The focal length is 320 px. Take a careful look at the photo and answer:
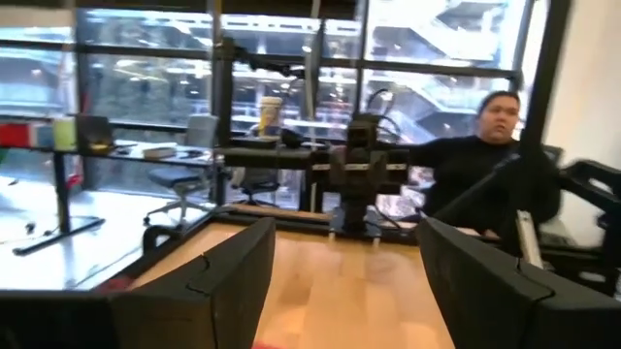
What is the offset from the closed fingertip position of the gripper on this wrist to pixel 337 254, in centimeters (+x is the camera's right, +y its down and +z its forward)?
(4.1, 14.9, 57.1)

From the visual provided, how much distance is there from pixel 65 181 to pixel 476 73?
13.153 feet

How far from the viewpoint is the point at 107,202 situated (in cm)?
352.8

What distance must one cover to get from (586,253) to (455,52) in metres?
3.095

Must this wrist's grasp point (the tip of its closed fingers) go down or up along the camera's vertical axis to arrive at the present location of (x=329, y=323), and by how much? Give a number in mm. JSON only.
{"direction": "down", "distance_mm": 189}

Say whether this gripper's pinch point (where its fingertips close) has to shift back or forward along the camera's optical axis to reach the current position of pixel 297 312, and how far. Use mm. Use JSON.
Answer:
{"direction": "forward", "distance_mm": 357}

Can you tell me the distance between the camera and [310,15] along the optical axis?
3.106 m

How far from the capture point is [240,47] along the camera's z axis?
1.117 metres

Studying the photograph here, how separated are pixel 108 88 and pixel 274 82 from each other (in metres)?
1.951

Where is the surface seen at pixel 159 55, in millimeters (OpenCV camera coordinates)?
(-1671, -1320, 3390)

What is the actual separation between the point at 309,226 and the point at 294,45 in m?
2.798

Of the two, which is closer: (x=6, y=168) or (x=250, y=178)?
(x=250, y=178)

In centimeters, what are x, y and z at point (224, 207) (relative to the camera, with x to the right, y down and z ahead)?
(-24.4, 8.5, 86.2)

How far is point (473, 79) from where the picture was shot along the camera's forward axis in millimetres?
3312

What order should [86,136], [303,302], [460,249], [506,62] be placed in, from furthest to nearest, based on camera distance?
[506,62] → [86,136] → [303,302] → [460,249]

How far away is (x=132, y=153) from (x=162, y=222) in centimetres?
117.5

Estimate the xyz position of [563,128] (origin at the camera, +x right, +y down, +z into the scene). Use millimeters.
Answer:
(1575, -307, 1959)

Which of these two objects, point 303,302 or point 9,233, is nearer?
point 303,302

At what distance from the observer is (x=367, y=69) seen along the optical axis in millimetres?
3357

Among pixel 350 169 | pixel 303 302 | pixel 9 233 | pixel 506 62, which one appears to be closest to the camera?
pixel 303 302

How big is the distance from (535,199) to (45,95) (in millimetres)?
4584

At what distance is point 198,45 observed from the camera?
11.031 ft

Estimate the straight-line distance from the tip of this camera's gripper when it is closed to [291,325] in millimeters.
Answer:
378

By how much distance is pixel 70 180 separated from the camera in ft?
11.802

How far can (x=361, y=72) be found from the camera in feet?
10.999

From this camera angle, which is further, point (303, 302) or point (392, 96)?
point (392, 96)

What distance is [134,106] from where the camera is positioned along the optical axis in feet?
11.381
